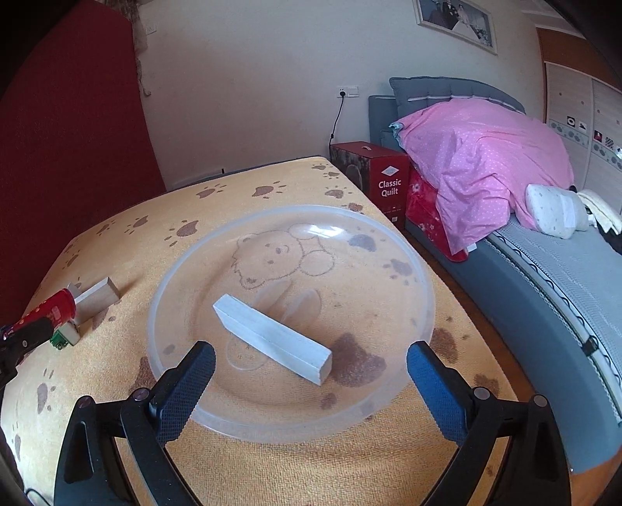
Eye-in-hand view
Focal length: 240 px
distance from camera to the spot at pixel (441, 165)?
975mm.
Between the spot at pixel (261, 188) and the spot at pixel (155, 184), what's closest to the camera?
The spot at pixel (261, 188).
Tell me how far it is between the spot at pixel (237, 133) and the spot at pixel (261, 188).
1309mm.
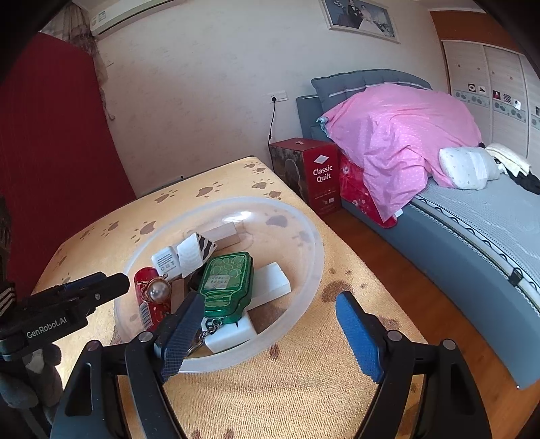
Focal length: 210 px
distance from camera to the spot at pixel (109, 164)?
1084mm.
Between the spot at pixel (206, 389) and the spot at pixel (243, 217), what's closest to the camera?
The spot at pixel (206, 389).
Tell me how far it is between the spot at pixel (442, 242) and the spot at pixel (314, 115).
1364mm.
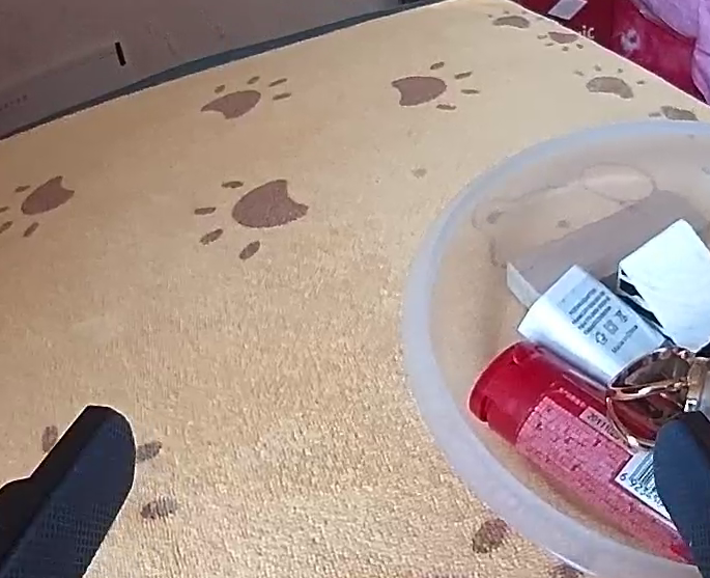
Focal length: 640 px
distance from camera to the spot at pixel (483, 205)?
255mm.
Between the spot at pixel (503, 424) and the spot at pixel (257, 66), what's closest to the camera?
The spot at pixel (503, 424).
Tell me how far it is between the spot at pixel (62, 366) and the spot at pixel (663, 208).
284mm.
